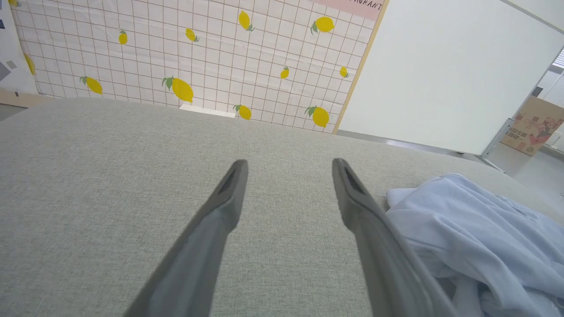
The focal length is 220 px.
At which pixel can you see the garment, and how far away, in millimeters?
[484, 234], 189 millimeters

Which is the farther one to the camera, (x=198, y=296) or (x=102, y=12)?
(x=102, y=12)

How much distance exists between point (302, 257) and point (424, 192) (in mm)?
150

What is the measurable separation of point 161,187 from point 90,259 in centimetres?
8.4

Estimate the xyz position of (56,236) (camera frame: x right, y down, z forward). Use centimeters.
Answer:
(-18.2, 7.1, 16.4)

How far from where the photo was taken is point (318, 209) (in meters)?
0.248

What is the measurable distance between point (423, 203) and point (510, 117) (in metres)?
1.649

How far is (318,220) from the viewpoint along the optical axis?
0.766 ft

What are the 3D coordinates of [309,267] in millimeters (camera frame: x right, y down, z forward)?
(26, 106, 189)

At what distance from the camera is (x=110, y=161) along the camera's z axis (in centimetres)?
24.3

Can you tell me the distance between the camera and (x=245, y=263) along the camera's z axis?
181mm

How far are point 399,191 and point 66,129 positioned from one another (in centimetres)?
45.4

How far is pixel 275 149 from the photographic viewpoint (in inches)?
13.39

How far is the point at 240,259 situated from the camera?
0.182 m

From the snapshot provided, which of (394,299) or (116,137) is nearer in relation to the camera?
(394,299)

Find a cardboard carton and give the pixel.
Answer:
[535, 125]

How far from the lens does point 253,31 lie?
0.764 metres

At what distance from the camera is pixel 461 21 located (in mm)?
947
